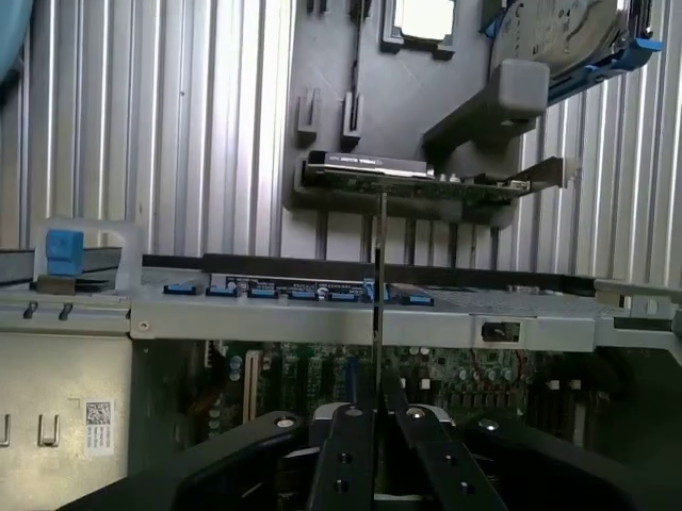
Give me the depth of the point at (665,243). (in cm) Approx. 40.4 cm
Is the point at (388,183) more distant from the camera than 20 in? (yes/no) No
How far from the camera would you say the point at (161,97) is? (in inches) Approx. 13.4 in
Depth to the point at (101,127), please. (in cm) Approx. 33.6 cm
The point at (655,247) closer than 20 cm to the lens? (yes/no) No
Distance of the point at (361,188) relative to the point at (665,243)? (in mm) Approx. 312 mm
